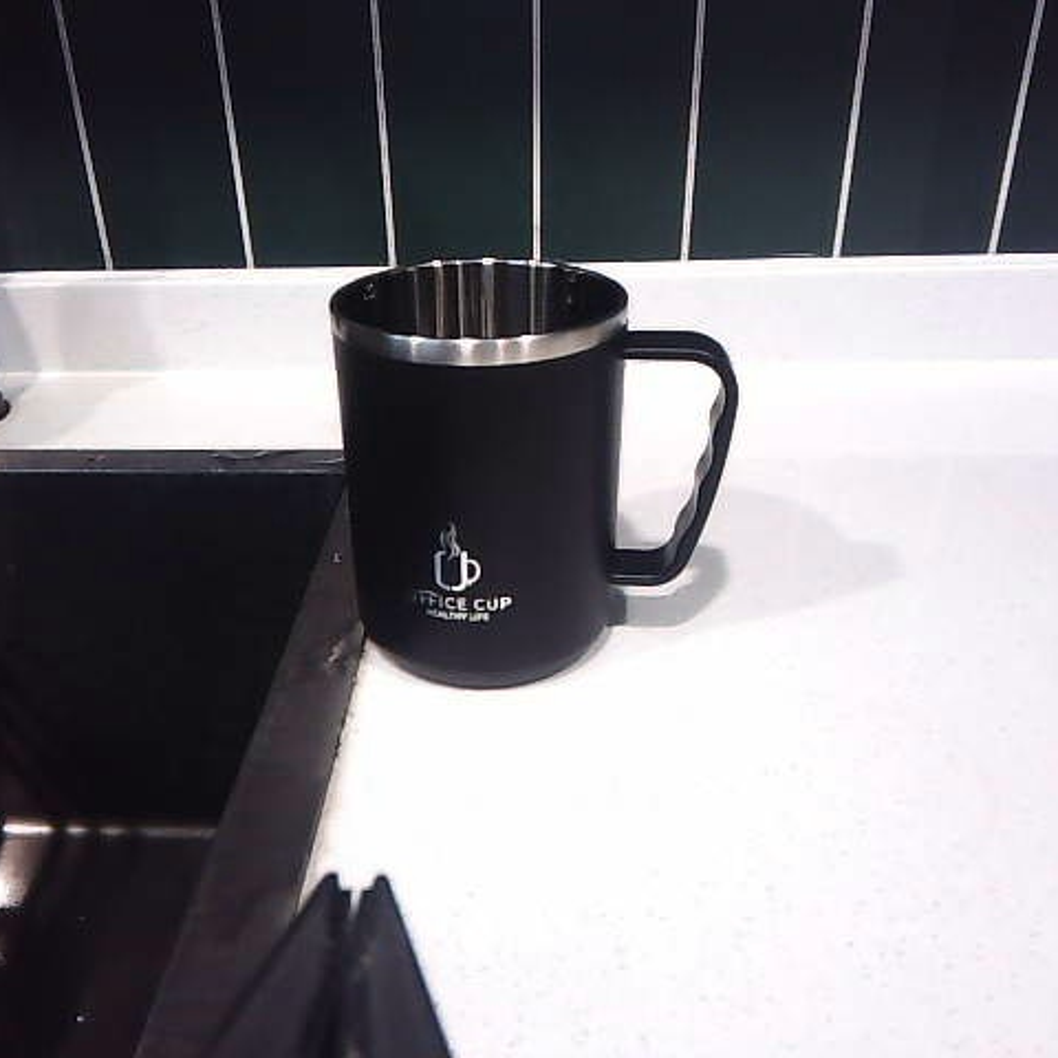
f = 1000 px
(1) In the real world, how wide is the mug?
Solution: 11.2 cm
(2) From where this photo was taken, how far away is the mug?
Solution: 25.2 cm
